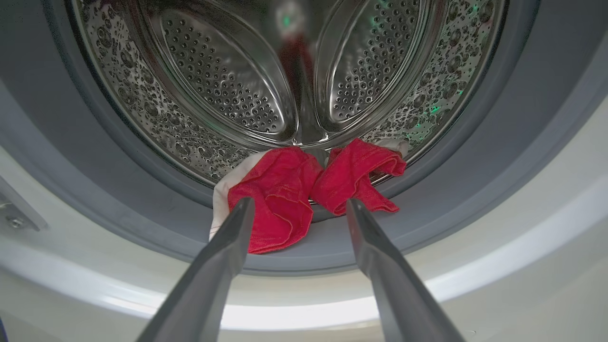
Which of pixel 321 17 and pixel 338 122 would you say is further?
pixel 338 122

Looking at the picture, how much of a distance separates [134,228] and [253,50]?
363 mm

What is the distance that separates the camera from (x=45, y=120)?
12.1 centimetres

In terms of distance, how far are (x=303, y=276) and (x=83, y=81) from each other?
0.23 m

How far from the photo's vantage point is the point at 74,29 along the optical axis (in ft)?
0.46

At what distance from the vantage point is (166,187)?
0.20 m

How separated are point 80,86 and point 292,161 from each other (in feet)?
0.58

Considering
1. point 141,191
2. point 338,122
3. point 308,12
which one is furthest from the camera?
point 338,122

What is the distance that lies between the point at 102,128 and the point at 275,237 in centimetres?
15.2

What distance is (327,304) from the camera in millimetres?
231

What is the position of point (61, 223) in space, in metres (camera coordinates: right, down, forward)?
(-0.167, 0.026, 0.152)

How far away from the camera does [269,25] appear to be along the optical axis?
0.38 metres

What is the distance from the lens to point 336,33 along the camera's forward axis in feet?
1.30

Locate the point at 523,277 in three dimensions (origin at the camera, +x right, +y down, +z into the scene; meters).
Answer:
(0.184, 0.078, 0.187)

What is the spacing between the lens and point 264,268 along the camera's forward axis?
20.2 cm

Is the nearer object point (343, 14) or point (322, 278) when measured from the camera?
point (322, 278)

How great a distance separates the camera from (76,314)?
20.2cm
